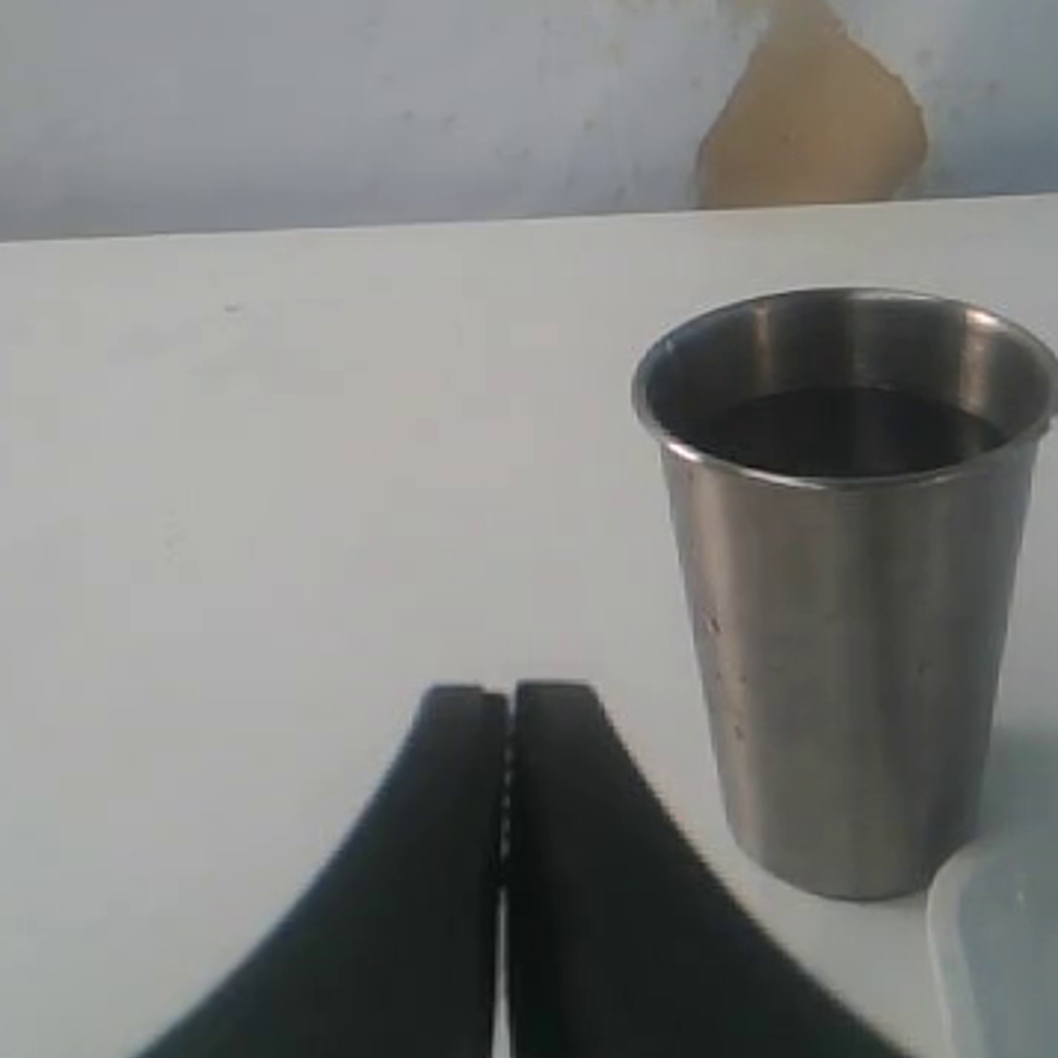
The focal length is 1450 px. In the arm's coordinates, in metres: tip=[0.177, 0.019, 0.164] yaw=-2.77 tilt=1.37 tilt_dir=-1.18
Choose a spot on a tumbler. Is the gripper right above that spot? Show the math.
Tumbler: at (849, 591)
Where the gripper would land: below the image
Error right in the image ≈ 0.062 m
Error up in the image ≈ 0.141 m
Image right, in the arm's axes = (cos(yaw), sin(yaw)) = (cos(-2.77), sin(-2.77)) = (-0.932, -0.363)
Image up, in the arm's axes = (-sin(yaw), cos(yaw)) = (0.363, -0.932)
Move = error right · image right + error up · image up = 0.062 · (-0.932, -0.363) + 0.141 · (0.363, -0.932) = (-0.007, -0.154) m
Target = tip + move = (0.177, 0.019) + (-0.007, -0.154) = (0.170, -0.135) m
Distance to move = √((-0.007)² + (-0.154)²) = 0.154 m
Lined up (within 0.02 m)? 0.154 ≥ 0.02, so no
